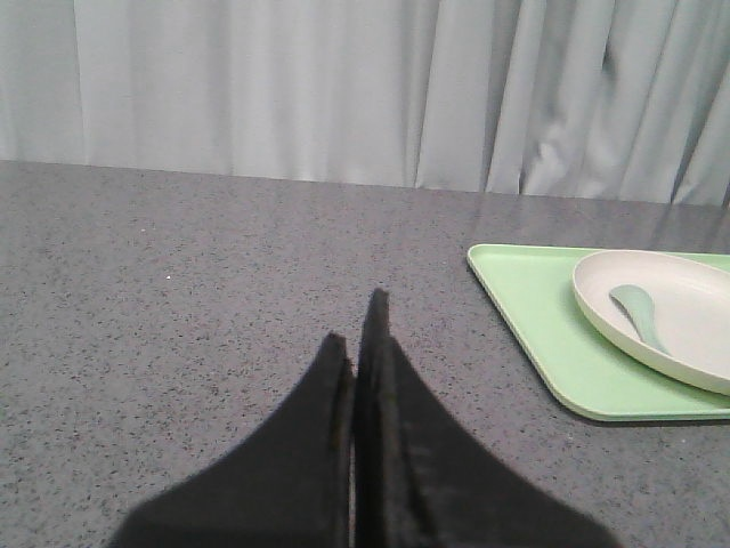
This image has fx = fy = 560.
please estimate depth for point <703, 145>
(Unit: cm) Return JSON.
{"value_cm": 85}
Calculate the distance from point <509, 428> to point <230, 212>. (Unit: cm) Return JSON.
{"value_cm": 41}
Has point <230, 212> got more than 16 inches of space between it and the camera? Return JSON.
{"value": true}
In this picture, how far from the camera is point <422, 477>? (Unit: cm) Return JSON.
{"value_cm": 7}
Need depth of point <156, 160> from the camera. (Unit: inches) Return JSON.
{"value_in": 29}
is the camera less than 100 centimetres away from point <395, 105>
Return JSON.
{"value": true}
